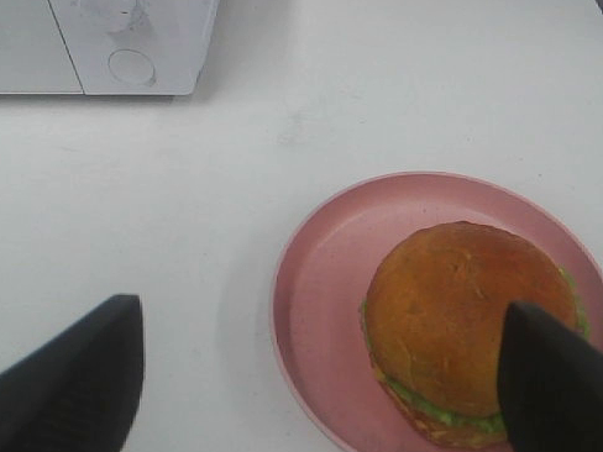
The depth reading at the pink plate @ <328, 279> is 0.410 m.
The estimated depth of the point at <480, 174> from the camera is 0.473 m.
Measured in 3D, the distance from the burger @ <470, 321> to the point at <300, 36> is 0.393 m.
